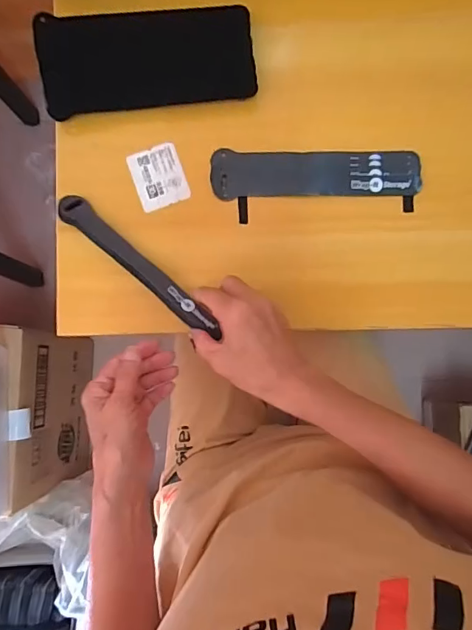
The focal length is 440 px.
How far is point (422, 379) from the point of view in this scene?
891mm

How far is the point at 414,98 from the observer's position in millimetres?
464

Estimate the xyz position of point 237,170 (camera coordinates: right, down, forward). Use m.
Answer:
(0.002, -0.139, 0.444)

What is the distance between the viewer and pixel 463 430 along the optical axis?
71.6cm

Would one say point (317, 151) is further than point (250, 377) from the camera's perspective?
Yes

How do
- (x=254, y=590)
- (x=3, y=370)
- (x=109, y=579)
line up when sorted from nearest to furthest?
1. (x=254, y=590)
2. (x=109, y=579)
3. (x=3, y=370)

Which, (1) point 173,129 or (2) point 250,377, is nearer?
(2) point 250,377

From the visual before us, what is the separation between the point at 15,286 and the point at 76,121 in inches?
23.83

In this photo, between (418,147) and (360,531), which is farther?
(418,147)

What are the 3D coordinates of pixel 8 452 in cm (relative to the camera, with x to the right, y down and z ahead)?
(-33.3, 20.3, 63.3)

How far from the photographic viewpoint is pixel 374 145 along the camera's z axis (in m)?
0.449

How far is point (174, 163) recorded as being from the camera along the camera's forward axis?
0.450 metres

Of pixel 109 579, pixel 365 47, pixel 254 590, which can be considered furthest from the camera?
pixel 365 47

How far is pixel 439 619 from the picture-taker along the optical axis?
20.1 cm

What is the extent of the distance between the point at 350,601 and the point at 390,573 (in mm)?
28

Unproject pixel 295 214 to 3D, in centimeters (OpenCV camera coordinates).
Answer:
(5.8, -9.6, 43.9)

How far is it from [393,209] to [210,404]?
279 mm

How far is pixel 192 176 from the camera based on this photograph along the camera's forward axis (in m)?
0.446

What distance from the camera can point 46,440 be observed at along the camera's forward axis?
0.726m

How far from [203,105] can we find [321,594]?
44.2cm

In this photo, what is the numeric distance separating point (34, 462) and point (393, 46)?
737 millimetres

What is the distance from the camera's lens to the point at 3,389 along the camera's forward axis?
0.638 meters

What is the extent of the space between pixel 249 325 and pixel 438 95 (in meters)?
0.321
